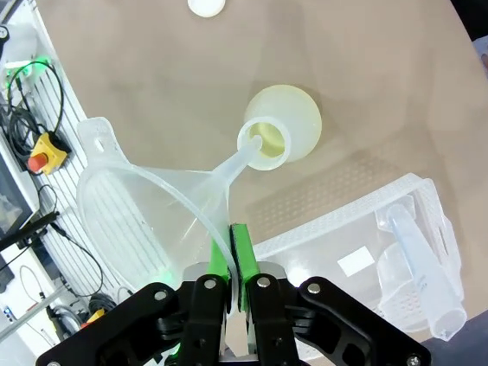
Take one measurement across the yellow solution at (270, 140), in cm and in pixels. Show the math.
Actual size ≈ 3.4 cm
Edges: (255, 124), (281, 153)
Size in the image = √((281 - 255)² + (153 - 124)²) = 39 px
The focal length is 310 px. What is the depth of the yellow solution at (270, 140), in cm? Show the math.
Depth = focal length × actual size / size in the image = 310 × 3.4 / 39 = 27.0 cm
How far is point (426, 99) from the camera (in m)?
0.356
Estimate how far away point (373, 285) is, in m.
0.440
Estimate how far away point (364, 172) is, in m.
0.407
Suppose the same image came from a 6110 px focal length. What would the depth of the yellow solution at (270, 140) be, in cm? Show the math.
Depth = focal length × actual size / size in the image = 6110 × 3.4 / 39 = 532.7 cm
